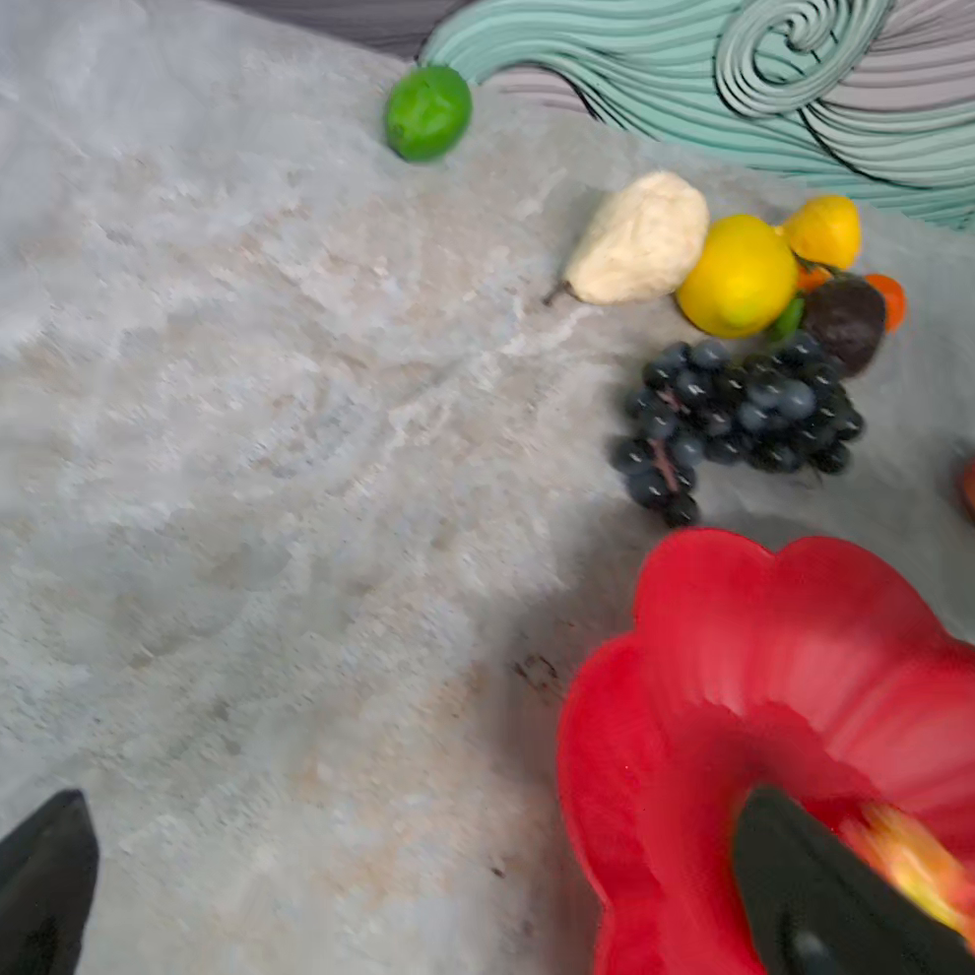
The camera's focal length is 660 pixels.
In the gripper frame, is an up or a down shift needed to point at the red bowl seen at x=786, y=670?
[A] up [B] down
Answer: B
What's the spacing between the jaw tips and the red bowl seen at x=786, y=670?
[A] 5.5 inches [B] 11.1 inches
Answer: B
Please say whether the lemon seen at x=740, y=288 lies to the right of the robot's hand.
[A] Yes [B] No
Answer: A
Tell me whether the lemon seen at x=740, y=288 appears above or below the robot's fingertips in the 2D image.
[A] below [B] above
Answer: B
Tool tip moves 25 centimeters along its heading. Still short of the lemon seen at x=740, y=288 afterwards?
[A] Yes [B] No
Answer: A
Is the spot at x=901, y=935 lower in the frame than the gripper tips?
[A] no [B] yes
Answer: B
